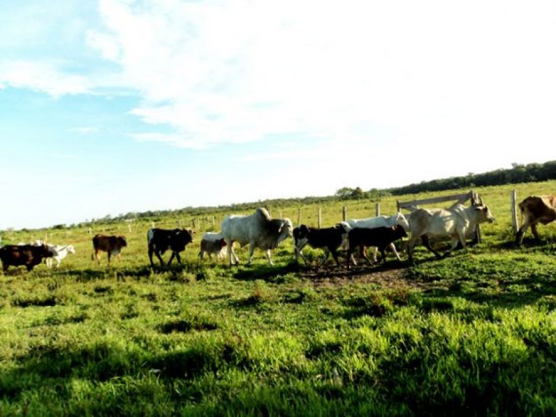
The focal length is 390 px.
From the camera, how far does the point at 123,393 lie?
3875 millimetres

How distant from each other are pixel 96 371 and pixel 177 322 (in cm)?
230

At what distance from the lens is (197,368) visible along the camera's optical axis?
14.7 feet

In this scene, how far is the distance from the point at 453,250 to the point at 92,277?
12.6 meters

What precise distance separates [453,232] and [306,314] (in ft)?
28.4

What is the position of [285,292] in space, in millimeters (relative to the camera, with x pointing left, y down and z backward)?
(-188, 2058, -9461)

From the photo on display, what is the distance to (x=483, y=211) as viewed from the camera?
46.8ft

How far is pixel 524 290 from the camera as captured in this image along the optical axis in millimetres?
7969

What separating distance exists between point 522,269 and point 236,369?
859 cm

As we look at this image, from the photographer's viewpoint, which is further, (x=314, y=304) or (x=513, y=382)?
(x=314, y=304)

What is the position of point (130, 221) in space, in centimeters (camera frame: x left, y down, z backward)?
(2784, 239, -7325)

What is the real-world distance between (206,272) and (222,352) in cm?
803

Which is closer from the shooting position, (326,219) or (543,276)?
(543,276)

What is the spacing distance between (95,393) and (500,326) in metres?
4.60

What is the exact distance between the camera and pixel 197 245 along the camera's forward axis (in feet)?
76.4

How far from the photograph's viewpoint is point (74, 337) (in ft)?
20.3

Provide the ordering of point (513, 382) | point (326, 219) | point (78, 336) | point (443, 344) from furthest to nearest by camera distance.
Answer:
point (326, 219), point (78, 336), point (443, 344), point (513, 382)

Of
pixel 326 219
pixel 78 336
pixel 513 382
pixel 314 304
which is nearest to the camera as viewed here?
pixel 513 382

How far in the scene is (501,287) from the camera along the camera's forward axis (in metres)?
8.43

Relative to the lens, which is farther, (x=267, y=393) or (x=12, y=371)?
(x=12, y=371)

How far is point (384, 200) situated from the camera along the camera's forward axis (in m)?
57.3

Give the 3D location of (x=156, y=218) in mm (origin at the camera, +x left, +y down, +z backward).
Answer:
(24287, 1916, -77562)

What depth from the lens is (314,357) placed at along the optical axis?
446cm
